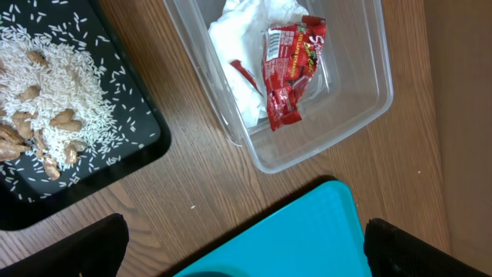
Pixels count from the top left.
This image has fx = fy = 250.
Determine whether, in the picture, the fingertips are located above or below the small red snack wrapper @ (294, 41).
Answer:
The fingertips appear below the small red snack wrapper @ (294, 41) in the picture.
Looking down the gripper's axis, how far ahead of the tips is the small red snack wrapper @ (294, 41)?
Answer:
22 cm ahead.
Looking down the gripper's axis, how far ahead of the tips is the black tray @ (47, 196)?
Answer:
15 cm ahead.
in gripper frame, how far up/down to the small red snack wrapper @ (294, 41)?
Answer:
The gripper should go 5 cm up.
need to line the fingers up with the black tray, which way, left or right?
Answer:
Left, no doubt.
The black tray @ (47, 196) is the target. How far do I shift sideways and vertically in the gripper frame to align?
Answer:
Move the gripper 22 cm to the left and 11 cm down.
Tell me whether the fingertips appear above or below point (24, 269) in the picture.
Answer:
The fingertips appear above point (24, 269) in the picture.
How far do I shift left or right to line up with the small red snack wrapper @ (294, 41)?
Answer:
About 5 cm to the right, I think.
